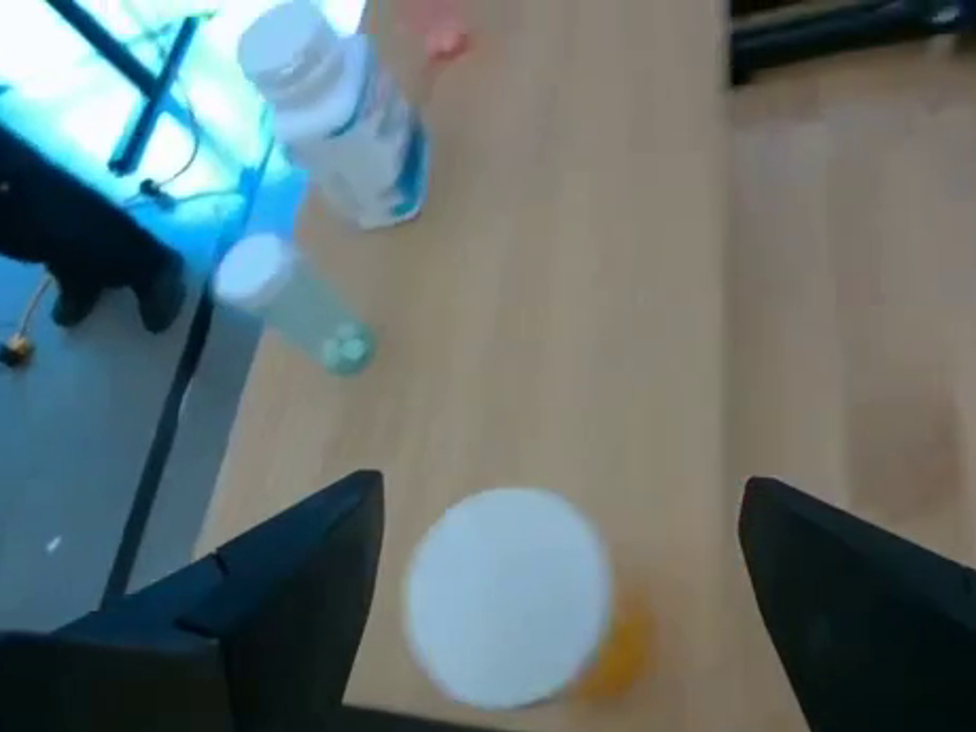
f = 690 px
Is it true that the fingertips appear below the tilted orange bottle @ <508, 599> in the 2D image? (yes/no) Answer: No.
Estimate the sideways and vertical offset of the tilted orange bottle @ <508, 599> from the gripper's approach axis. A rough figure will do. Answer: Go 0.01 m left and 0.03 m down.
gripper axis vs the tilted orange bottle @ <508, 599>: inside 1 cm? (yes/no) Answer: no
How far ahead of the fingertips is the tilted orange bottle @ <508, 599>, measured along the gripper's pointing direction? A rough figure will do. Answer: About 0.02 m along the axis.
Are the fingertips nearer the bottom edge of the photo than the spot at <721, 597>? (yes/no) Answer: No.
